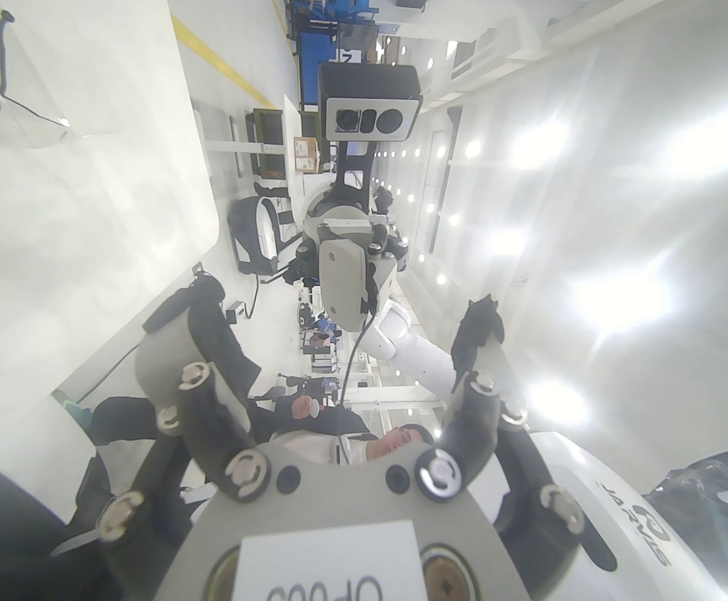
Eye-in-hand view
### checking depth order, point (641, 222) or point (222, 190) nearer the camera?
point (222, 190)

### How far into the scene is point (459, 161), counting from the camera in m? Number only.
5.41

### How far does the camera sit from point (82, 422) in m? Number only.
0.77

